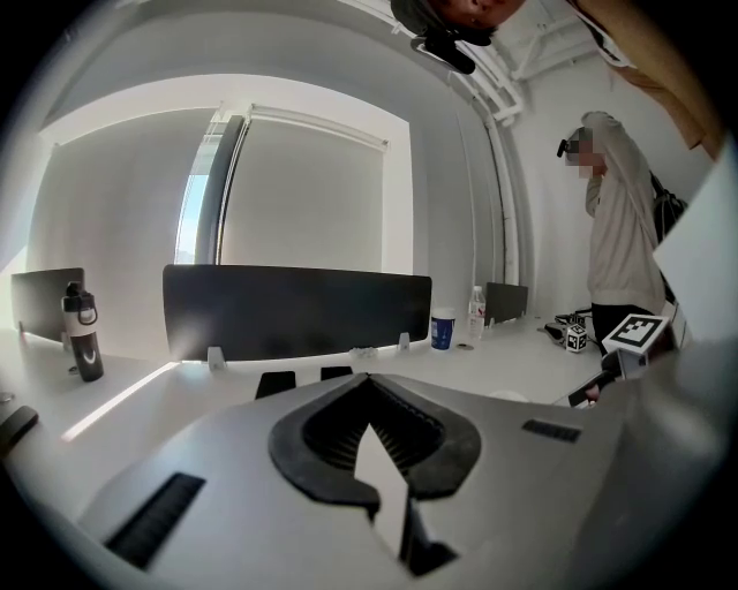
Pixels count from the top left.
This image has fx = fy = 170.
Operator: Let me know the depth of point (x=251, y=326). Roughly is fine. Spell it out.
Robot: thirty-six centimetres
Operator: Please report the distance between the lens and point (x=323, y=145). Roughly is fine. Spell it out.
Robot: sixty-three centimetres
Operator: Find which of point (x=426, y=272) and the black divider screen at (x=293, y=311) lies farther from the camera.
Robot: point (x=426, y=272)
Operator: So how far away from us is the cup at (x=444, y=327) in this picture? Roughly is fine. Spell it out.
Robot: fifty-two centimetres
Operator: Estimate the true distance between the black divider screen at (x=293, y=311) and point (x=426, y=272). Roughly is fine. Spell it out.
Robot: fifty-three centimetres
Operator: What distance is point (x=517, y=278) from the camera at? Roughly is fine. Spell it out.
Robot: one hundred ten centimetres
